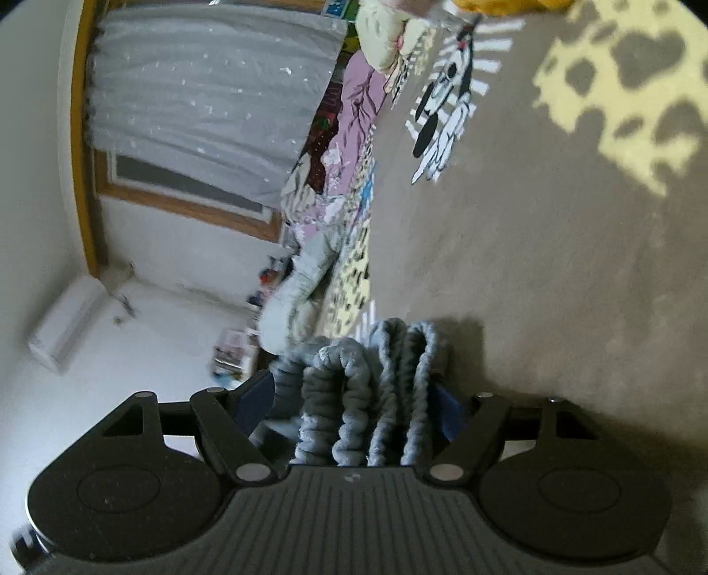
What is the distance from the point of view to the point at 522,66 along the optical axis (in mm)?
159

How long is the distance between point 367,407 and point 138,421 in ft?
0.284

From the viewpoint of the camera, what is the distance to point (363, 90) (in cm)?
110.0

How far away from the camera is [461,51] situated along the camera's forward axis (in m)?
0.284

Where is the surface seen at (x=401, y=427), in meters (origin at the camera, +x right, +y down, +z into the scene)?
(0.020, 0.050, 0.122)

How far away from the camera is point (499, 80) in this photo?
19.2cm

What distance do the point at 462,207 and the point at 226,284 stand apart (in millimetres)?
2439

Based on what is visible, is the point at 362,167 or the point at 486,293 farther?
the point at 362,167

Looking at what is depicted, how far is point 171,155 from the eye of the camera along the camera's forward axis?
5.431ft

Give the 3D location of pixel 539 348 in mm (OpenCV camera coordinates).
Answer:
(73, 19, 111)

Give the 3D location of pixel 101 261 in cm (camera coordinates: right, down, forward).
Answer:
(-221.3, -33.8, 230.5)

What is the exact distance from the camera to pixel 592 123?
0.316 ft

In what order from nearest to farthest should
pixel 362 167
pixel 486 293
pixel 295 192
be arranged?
pixel 486 293 < pixel 362 167 < pixel 295 192

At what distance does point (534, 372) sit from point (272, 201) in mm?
1929

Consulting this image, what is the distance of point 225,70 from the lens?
1.325m

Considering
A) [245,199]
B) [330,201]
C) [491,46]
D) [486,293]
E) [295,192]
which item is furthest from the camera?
[245,199]

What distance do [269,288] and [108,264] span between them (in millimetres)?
1673

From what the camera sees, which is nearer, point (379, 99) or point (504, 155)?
point (504, 155)

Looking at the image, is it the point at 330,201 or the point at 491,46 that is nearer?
the point at 491,46

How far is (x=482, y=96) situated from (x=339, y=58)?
1500 mm

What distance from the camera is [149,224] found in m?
2.085

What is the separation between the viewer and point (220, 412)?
0.081m

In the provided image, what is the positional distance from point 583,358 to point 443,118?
1.016 ft
